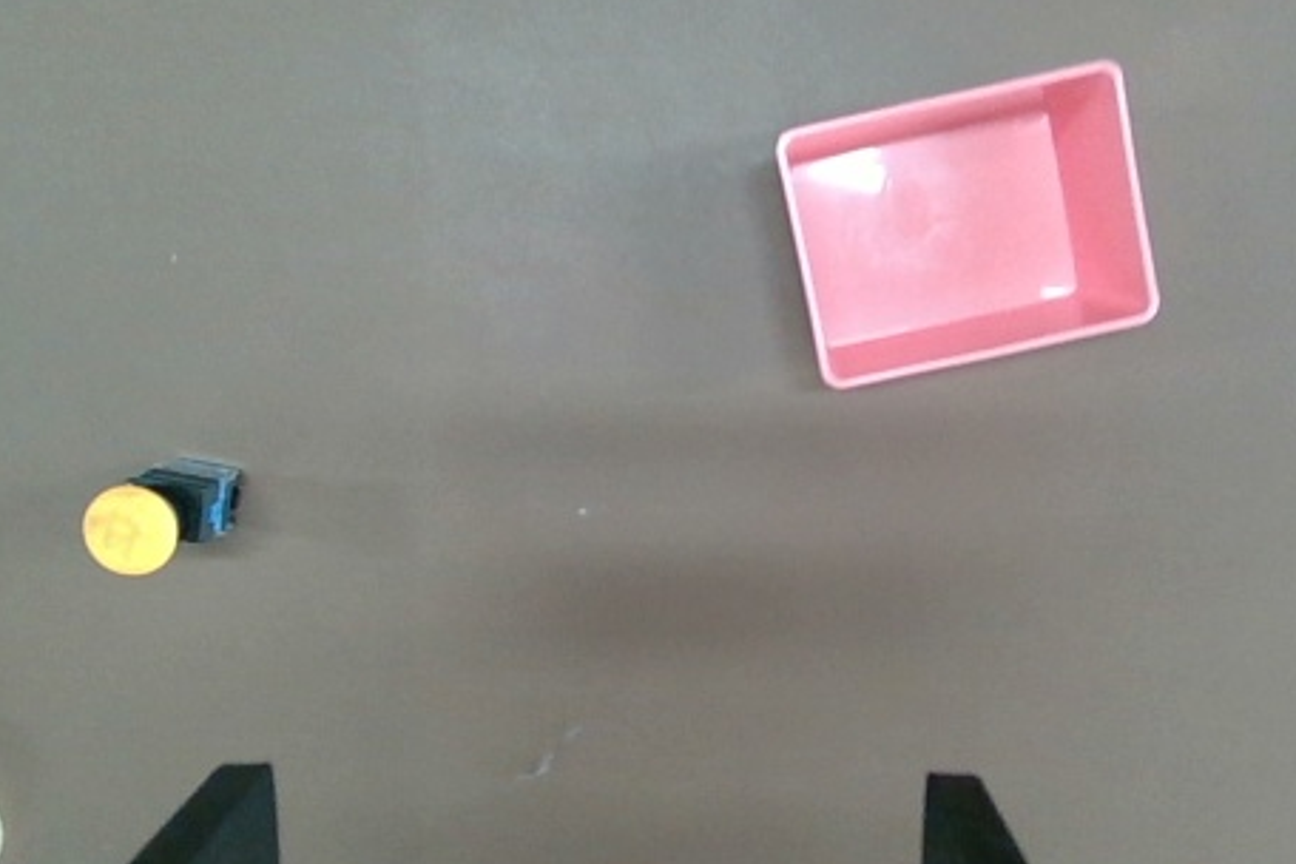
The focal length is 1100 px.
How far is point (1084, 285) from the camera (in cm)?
51.9
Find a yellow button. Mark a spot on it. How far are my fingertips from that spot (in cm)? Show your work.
Where the fingertips would meet: at (611, 800), depth ≈ 16.4 cm
Yellow button: at (129, 524), depth ≈ 46.1 cm
Forward = object depth − fingertip depth = 46.1 − 16.4 = 29.7 cm
Right of the fingertips ≈ -22.3 cm
Down from the fingertips ≈ -0.7 cm
Distance = √(forward² + right² + down²) = √(29.7² + (-22.3)² + (-0.7)²) = 37.1 cm
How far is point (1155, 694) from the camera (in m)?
0.554
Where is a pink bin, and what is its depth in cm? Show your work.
Position in the image: (970, 223)
Edges: (801, 261), (1137, 190)
Apparent span = √((1137 − 801)² + (261 − 190)²) = 343 px
Actual span ≈ 15.1 cm
Distance = focal length × actual span ÷ apparent span = 1100 × 15.1 ÷ 343 = 48.4 cm
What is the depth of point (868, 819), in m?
0.562
